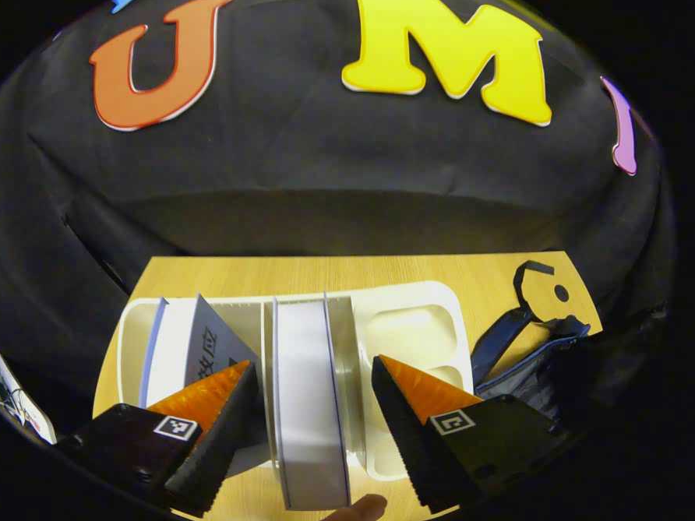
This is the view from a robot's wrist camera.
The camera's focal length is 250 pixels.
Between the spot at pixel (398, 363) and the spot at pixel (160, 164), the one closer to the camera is the spot at pixel (398, 363).
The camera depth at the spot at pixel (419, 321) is 220 millimeters.
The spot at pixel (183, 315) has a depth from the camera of 129 millimeters.
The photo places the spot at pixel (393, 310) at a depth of 215 millimeters.
